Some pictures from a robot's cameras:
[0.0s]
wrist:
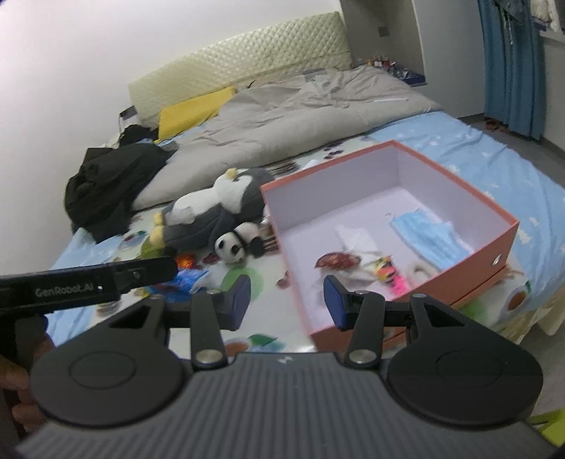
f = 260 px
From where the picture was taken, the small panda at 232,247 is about 51.0 cm away.
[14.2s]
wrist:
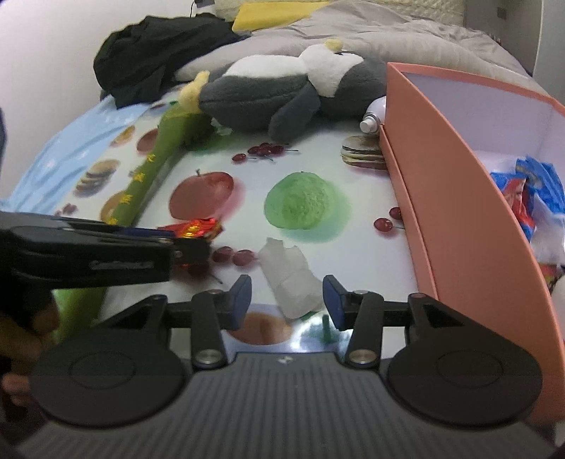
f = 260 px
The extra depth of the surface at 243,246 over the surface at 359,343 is 17.9 cm.
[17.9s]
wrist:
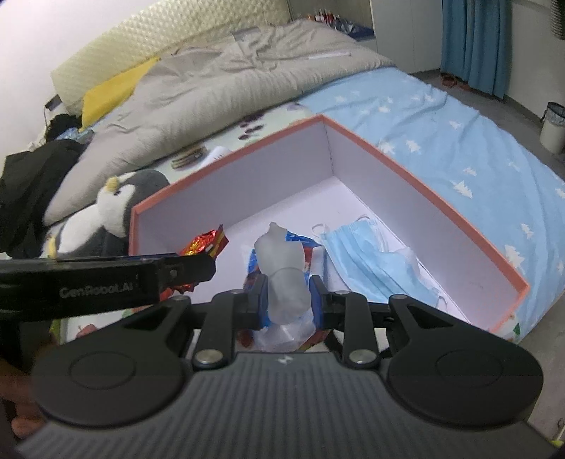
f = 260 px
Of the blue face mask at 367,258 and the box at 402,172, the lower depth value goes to the box.
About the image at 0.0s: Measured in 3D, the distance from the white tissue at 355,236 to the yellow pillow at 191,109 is 173.4 cm.
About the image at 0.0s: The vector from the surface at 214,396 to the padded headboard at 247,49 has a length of 214.7 cm.
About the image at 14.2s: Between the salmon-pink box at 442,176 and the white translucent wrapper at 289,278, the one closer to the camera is the salmon-pink box.
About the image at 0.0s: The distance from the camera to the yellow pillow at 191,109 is 173.7 cm.
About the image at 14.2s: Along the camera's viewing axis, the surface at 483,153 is 30.3 cm out.
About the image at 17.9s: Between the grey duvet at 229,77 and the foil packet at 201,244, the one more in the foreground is the foil packet.
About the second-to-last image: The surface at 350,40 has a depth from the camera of 51.6 cm.
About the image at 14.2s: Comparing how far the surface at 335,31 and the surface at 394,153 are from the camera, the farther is the surface at 335,31.
